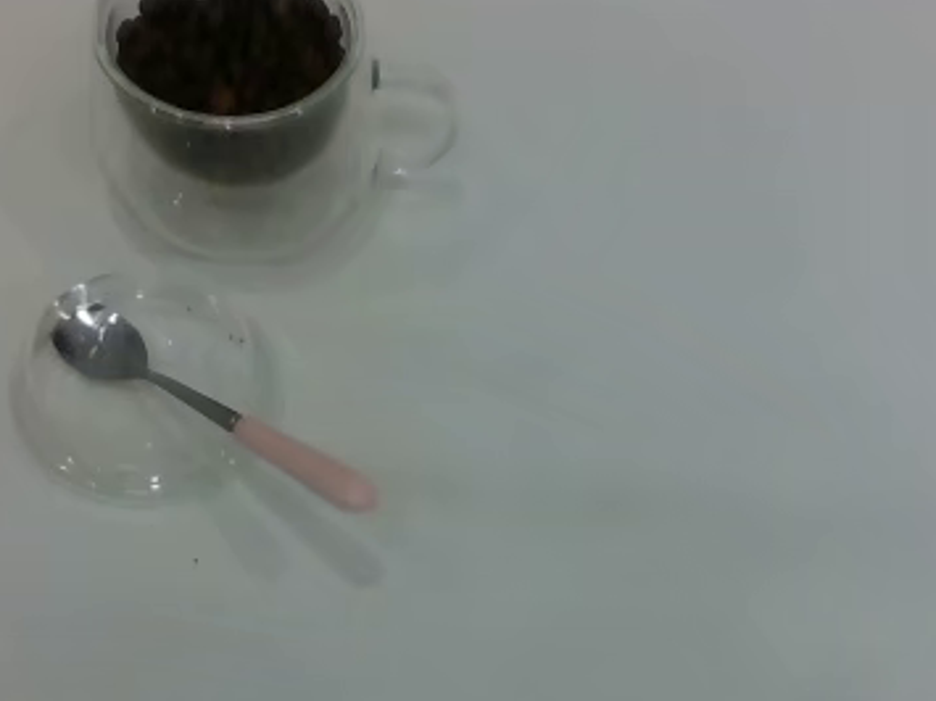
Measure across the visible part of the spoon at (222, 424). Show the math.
Real size ≈ 12.3 cm
Opposite edges: (62, 319), (353, 510)
Apparent size = √((353 - 62)² + (510 - 319)²) = 348 px
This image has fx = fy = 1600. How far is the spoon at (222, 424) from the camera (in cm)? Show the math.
Distance = focal length · real size / apparent size = 1600 · 12.3 / 348 = 56.6 cm
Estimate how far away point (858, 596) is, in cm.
53.0
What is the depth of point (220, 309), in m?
0.56
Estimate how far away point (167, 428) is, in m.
0.54
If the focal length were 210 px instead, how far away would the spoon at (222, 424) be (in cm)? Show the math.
Distance = focal length · real size / apparent size = 210 · 12.3 / 348 = 7.4 cm
